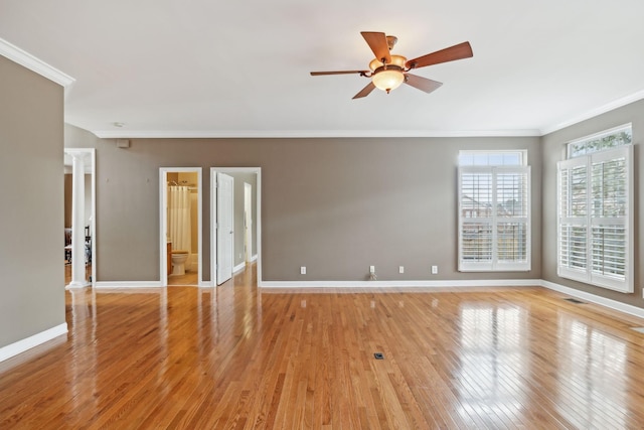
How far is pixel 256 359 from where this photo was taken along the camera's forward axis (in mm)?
2818

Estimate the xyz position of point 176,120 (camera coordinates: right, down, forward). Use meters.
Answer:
(-2.21, -1.44, 4.95)

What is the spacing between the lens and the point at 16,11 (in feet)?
7.66

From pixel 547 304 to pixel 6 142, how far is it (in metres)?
6.44

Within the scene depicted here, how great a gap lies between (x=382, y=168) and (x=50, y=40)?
455cm

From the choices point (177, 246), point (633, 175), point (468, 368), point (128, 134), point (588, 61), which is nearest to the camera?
point (468, 368)

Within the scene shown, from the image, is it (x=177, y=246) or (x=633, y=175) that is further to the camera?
(x=177, y=246)

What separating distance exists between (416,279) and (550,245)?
2.29 m

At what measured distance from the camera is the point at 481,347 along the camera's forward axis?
3.04 m

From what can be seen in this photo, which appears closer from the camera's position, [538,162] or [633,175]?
[633,175]

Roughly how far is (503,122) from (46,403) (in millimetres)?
6211

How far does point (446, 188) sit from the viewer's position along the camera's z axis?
5.74m

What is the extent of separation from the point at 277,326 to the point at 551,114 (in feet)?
15.9

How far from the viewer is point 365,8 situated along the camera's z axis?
7.54 feet

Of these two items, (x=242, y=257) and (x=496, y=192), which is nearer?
(x=496, y=192)

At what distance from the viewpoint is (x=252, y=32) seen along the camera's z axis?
2602 mm

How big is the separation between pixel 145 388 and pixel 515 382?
2.70 meters

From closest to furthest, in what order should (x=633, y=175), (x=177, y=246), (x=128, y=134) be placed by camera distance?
(x=633, y=175), (x=128, y=134), (x=177, y=246)

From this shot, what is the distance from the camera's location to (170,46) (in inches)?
111

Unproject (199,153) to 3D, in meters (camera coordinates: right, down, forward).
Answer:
(-2.15, -1.08, 5.73)

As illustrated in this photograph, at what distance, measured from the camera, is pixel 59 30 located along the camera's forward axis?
258 cm

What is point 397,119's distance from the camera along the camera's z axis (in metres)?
5.00

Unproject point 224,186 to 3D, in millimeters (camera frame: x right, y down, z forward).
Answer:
(-1823, -529, 6121)
